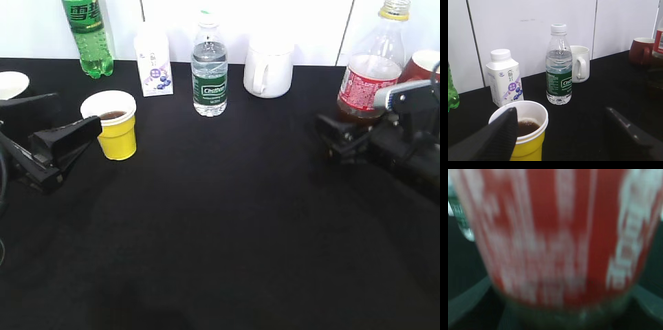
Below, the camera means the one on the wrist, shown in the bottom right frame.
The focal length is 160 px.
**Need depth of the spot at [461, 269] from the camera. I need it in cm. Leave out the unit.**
26.7

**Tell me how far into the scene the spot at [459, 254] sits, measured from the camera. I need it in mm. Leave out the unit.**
294

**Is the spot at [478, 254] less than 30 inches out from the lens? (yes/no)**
Yes.

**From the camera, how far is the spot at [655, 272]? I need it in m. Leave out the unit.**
0.242

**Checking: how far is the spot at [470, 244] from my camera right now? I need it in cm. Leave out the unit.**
31.5

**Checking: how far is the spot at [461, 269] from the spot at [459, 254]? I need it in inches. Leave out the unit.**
1.6

